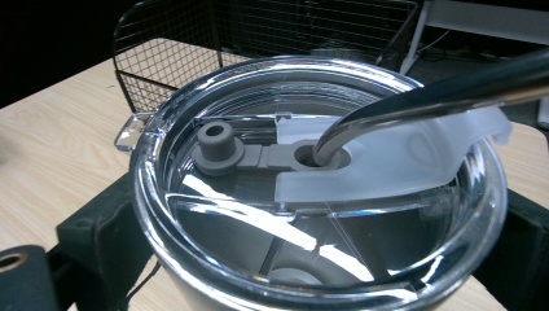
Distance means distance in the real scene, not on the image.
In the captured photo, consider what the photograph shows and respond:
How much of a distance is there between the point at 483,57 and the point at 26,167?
236.2cm

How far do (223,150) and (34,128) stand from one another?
0.527 m

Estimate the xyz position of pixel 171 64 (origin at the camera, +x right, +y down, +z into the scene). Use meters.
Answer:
(-0.216, -0.192, 0.591)

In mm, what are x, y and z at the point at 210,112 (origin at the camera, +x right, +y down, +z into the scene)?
(-24, -16, 105)

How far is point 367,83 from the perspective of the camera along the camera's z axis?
11.2 centimetres

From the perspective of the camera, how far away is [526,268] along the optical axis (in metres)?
0.060

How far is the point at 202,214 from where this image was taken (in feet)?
0.230

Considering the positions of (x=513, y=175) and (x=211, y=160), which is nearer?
(x=211, y=160)

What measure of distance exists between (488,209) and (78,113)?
568 millimetres

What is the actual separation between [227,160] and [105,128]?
441mm

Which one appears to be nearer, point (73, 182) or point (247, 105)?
point (247, 105)

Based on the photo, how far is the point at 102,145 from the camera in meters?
0.411

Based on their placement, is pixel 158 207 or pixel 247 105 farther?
pixel 247 105

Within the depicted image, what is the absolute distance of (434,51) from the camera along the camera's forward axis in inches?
76.79

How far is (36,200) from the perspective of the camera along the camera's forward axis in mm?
343

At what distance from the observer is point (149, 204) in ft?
0.214

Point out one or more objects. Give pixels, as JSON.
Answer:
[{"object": "bent metal straw", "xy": [439, 91]}, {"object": "lid", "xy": [317, 195]}, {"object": "grey rubber stopper strip", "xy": [259, 152]}]

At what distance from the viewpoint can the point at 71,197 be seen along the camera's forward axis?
342mm
